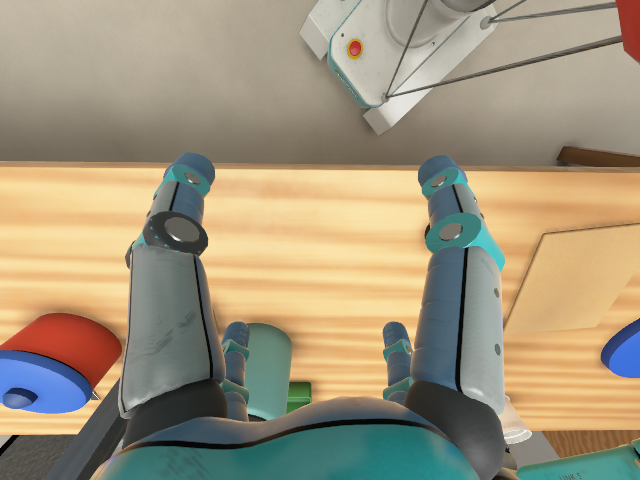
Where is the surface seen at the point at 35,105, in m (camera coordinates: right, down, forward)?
(-1.159, -0.548, 0.919)

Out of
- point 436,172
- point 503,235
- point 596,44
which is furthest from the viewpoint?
point 503,235

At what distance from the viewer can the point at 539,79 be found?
0.894 metres

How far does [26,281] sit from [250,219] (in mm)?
458

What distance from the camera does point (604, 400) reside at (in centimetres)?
66.9

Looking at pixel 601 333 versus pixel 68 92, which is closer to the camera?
pixel 601 333

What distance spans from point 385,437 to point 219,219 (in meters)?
0.385

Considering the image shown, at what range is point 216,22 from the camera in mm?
801

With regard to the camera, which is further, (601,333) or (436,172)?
(601,333)

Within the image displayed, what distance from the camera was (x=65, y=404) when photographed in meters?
0.436

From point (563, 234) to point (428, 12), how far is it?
0.499m

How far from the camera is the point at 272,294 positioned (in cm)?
44.8

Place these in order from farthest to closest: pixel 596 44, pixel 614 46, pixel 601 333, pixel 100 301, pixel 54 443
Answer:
pixel 54 443 → pixel 614 46 → pixel 601 333 → pixel 100 301 → pixel 596 44

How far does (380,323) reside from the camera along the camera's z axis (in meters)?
0.493

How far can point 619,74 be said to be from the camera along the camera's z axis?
2.914 feet

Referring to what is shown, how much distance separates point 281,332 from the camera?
49.3 centimetres

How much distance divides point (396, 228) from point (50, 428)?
1.216 metres

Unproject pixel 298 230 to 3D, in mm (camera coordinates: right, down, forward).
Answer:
(-36, -16, 378)

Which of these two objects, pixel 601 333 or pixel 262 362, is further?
pixel 601 333

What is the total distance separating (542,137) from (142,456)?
1.479m

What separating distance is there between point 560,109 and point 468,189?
1400mm

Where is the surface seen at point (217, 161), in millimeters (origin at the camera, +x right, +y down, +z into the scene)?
(-470, -360, 1035)

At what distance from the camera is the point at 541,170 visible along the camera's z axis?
1.117 feet
